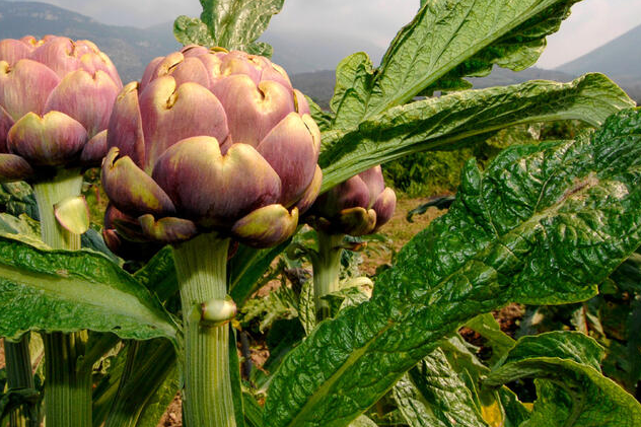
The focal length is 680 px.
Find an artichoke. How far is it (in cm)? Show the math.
Location: (209, 150)
Opposite edges: (102, 170), (316, 132)
Size in pixels = sqrt((316 - 102)^2 + (170 - 132)^2) = 217 px
Real size ≈ 10.0 cm
Distance from the camera = focal length * real size / size in pixels = 680 * 10.0 / 217 = 31.3 cm
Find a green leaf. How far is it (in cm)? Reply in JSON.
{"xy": [489, 262], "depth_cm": 29.2}
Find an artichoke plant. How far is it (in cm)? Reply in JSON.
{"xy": [52, 155], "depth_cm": 37.6}
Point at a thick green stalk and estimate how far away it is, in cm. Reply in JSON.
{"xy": [65, 344], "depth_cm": 38.9}
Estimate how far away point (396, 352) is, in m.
0.29
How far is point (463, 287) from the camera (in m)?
0.29
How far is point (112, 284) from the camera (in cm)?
31.6
